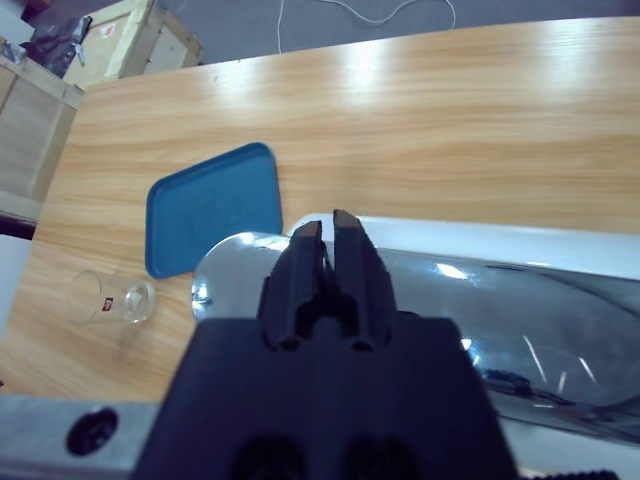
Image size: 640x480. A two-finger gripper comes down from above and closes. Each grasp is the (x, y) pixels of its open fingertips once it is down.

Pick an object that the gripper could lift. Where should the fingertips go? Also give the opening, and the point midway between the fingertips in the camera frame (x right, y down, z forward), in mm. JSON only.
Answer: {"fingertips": [[106, 331], [115, 266]], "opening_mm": 89, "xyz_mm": [-303, 63, 412]}

